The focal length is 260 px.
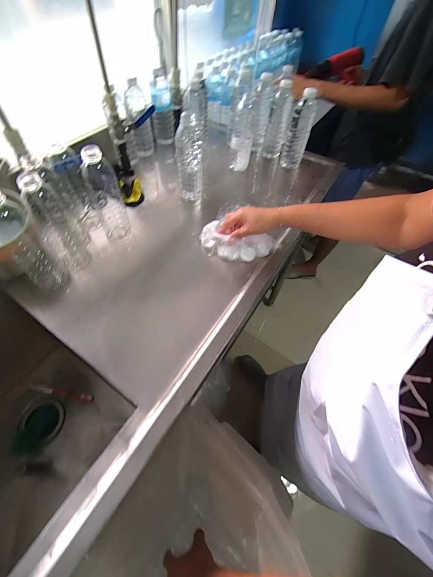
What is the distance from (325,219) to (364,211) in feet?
0.198

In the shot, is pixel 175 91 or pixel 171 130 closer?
pixel 175 91

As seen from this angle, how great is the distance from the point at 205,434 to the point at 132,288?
319 millimetres

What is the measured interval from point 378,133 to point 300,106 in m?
0.476

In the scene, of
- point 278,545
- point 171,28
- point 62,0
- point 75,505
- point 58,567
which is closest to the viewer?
point 58,567

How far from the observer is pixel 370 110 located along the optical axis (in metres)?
0.840

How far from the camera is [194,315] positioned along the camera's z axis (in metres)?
0.506

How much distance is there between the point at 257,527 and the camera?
445 millimetres

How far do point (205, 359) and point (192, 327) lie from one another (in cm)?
7.1

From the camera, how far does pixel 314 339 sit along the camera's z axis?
1.661 meters

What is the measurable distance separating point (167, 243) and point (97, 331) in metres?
0.260

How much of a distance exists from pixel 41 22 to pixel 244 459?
1.247m

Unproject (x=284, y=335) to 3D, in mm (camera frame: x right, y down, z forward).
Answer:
(424, 288, 1661)

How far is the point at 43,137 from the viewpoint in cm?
103.4

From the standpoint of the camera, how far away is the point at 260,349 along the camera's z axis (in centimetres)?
133.8

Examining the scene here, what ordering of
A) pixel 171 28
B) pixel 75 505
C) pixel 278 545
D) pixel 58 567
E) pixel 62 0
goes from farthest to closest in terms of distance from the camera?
pixel 171 28
pixel 62 0
pixel 278 545
pixel 75 505
pixel 58 567

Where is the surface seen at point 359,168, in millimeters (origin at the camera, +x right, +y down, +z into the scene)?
(581, -498, 1041)

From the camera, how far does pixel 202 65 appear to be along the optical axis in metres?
0.871

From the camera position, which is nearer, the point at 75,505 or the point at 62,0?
the point at 75,505

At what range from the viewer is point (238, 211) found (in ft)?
1.774

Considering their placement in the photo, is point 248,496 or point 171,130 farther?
point 171,130

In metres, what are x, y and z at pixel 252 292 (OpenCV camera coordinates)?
(0.073, 0.004, 0.531)

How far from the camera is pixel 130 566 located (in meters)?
0.507
